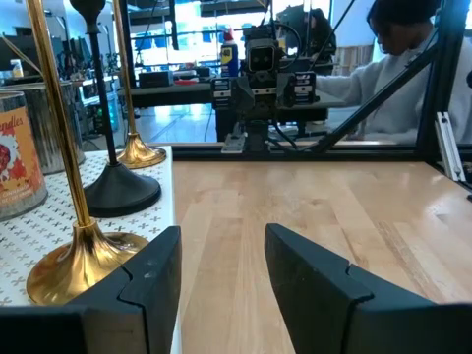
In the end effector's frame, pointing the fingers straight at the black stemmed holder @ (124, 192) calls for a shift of 6.1 cm left and 3.6 cm down.
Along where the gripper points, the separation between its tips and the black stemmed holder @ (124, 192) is 12.7 cm.
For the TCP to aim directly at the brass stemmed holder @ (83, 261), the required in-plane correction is 6.1 cm left and 3.1 cm down.
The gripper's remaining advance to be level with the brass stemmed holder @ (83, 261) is 3.0 cm.
